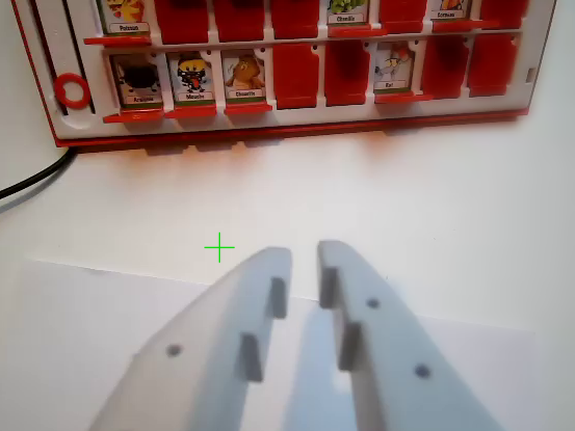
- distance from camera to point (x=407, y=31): 21.5 centimetres
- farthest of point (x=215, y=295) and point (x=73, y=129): point (x=73, y=129)
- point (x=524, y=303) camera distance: 21.4 centimetres
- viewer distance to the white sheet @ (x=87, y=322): 19.7 centimetres
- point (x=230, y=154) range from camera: 23.7 centimetres
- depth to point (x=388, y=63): 22.6 centimetres
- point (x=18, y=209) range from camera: 21.6 centimetres
